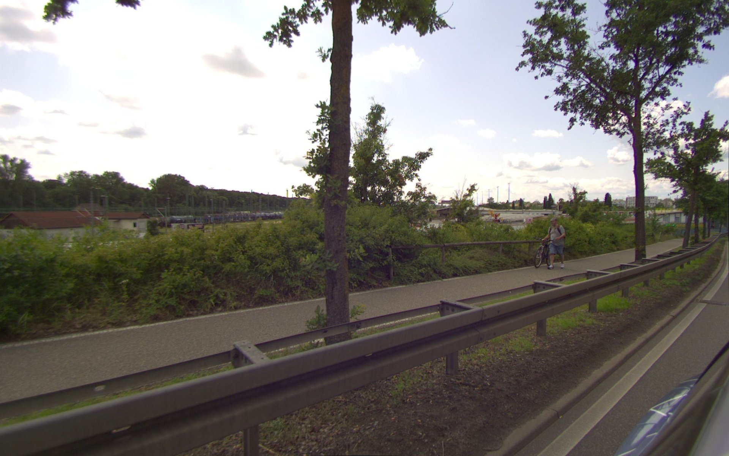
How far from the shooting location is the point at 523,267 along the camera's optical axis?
477 inches

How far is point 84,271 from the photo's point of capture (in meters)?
5.25

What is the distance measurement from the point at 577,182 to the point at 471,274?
23.6 m

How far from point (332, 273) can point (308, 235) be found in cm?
89

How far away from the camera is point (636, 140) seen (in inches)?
444

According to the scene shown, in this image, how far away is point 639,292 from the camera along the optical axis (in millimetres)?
7688

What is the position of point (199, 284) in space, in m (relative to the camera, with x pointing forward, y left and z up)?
(5.69, 2.43, -0.88)

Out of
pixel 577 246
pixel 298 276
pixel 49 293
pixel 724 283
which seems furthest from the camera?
pixel 577 246

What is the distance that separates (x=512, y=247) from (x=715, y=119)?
15096 millimetres

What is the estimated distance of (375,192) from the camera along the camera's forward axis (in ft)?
37.5

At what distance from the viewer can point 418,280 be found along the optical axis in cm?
866

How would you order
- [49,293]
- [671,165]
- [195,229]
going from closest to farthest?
1. [49,293]
2. [195,229]
3. [671,165]

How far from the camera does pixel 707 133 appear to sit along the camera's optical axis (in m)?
18.7

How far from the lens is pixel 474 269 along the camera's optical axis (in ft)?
33.6

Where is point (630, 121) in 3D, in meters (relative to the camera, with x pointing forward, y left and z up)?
(11.20, -8.05, 2.93)

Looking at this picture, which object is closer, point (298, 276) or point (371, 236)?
point (298, 276)

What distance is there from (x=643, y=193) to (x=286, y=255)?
419 inches

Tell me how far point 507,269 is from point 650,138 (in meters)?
5.67

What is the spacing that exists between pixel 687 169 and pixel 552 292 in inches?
710

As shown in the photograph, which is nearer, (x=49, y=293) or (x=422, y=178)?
(x=49, y=293)

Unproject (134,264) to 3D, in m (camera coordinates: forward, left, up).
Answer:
(5.39, 3.22, -0.56)

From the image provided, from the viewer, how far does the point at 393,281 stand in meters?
8.26
